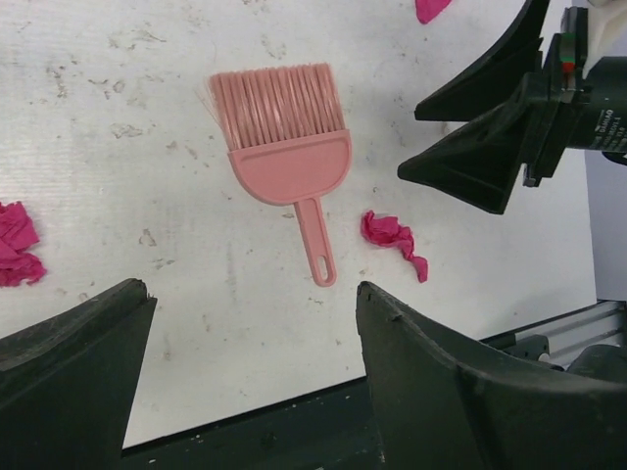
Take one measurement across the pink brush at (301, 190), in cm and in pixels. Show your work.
Real span ≈ 19.6 cm
Edge pixels: (268, 68), (327, 284)
Apparent span = √((327 - 268)² + (284 - 68)²) = 224 px
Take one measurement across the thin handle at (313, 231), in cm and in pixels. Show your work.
Real span ≈ 7.9 cm
Edge pixels: (306, 200), (327, 285)
Apparent span = √((327 - 306)² + (285 - 200)²) = 88 px
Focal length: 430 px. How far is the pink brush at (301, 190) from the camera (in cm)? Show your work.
Depth = focal length · real span / apparent span = 430 · 19.6 / 224 = 37.6 cm
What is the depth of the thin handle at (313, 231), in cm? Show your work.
Depth = focal length · real span / apparent span = 430 · 7.9 / 88 = 38.6 cm
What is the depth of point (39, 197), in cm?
27.9
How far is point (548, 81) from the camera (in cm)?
23.2
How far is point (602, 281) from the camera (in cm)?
64.5
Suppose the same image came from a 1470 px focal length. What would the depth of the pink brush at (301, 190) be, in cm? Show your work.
Depth = focal length · real span / apparent span = 1470 · 19.6 / 224 = 128.6 cm
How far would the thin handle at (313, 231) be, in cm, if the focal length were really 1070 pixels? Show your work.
Depth = focal length · real span / apparent span = 1070 · 7.9 / 88 = 96.1 cm
